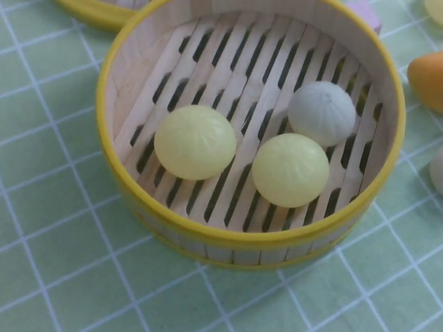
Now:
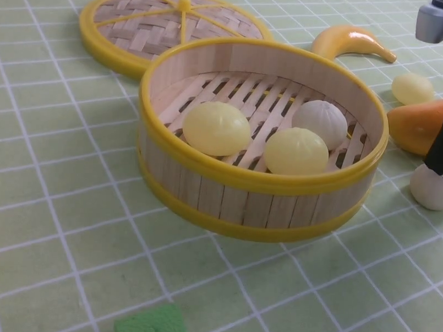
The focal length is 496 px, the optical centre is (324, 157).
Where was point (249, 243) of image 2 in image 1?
[243, 274]
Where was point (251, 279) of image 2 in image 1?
[246, 323]
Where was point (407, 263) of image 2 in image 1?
[417, 281]
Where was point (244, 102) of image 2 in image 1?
[231, 71]
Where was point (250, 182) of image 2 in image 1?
[234, 244]
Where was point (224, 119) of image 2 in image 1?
[200, 141]
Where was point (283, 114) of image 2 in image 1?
[280, 85]
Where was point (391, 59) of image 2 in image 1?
out of view
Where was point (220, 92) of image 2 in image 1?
[202, 56]
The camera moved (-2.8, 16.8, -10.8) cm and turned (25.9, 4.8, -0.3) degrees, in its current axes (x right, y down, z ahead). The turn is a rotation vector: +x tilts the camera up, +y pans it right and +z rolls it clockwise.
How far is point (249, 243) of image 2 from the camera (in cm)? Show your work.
Same point in image 1: (243, 274)
Lens distortion: small
With the camera's turn undone = (243, 274) rotated by (-25.9, -4.8, 0.3) degrees = (170, 567)
Shift in y = 567 - 243 = 324 px
Pixels from centre = 567 - 157 = 410 px
Depth = (focal length · move down - pixels from centre · move ahead) / shift = (496 · 16.8 - 410 · (-10.8)) / 324 = (8332.8 - (-4428)) / 324 = 12760.8 / 324 = 39.4 cm
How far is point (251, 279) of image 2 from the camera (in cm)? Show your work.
Same point in image 1: (246, 323)
Lens distortion: small
With the camera's turn undone = (246, 323) rotated by (-25.9, -4.8, 0.3) degrees = (167, 650)
Shift in y = 650 - 279 = 371 px
Pixels from centre = 650 - 157 = 493 px
Depth = (focal length · move down - pixels from centre · move ahead) / shift = (496 · 16.8 - 493 · (-10.8)) / 371 = (8332.8 - (-5324.4)) / 371 = 13657.2 / 371 = 36.8 cm
